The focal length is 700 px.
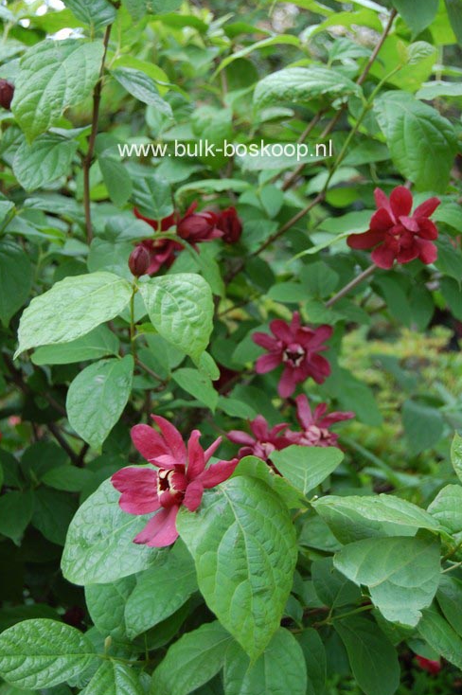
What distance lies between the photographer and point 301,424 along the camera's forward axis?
0.96 meters

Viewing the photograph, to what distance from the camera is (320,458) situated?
0.67 m

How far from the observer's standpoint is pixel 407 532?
61 cm

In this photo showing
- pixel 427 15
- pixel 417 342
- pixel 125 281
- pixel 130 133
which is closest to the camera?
pixel 125 281

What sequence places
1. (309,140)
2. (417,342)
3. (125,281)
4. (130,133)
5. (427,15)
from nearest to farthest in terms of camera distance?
1. (125,281)
2. (427,15)
3. (309,140)
4. (130,133)
5. (417,342)

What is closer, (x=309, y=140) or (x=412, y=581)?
(x=412, y=581)

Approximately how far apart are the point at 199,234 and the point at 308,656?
21.9 inches

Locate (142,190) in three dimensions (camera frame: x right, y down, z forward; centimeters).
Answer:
(-12, -22, 97)

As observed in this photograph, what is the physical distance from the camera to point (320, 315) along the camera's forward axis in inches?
40.6

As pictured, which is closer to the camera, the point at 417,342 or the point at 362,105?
the point at 362,105

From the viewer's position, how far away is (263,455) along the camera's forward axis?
0.85 metres

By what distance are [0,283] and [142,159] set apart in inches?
24.3

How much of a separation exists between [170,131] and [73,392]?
25.4 inches

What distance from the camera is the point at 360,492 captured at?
37.5 inches

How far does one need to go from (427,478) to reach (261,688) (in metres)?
0.59

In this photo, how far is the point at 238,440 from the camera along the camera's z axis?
0.87 metres

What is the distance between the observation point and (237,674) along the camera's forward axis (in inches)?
22.1

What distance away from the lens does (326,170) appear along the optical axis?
1.29 meters

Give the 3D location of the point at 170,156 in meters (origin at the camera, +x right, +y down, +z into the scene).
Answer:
(-0.10, -0.31, 1.16)

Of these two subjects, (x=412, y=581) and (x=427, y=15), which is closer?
(x=412, y=581)

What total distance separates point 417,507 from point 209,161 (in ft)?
2.38

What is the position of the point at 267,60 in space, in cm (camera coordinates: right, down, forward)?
(21, -164, 400)

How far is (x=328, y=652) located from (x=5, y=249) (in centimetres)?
73
